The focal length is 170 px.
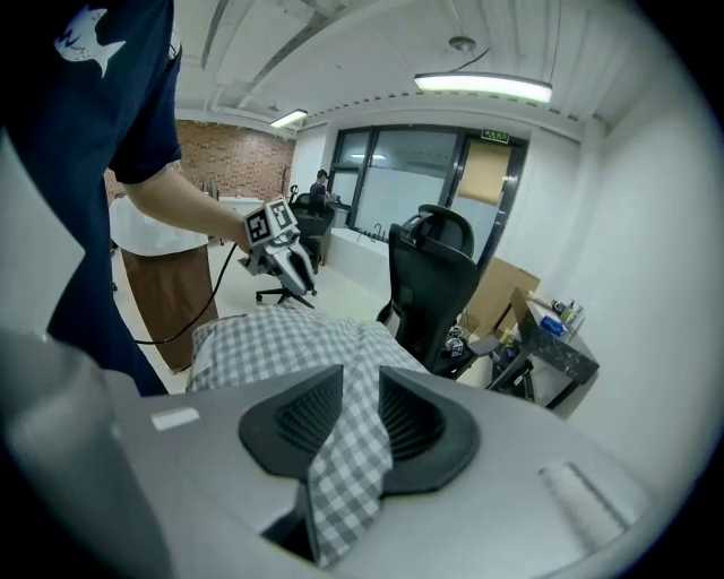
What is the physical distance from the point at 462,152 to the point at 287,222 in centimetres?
283.3

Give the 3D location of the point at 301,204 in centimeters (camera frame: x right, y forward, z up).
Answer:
(-64.9, 162.8, 82.3)

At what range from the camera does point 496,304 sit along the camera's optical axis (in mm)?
1754

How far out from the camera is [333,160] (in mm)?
3227

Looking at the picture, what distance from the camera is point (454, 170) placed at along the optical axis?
202.0 centimetres

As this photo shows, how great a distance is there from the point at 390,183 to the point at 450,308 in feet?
9.250

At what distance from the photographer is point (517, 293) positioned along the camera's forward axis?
4.116ft

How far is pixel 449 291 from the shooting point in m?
0.509

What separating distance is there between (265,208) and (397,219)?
275.5 centimetres

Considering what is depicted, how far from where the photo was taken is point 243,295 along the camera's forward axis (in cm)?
161.0

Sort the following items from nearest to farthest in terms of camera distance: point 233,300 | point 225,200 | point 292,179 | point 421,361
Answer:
point 421,361
point 233,300
point 225,200
point 292,179

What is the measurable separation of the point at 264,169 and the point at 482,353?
193.17 inches

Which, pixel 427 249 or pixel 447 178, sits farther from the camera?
pixel 447 178

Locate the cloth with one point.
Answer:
[348, 452]

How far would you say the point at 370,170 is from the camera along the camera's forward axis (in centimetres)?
285.9

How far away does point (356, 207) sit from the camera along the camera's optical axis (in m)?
3.206

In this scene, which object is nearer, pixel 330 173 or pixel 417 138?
pixel 417 138

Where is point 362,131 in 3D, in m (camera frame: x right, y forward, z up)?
(-0.026, 2.727, 3.001)
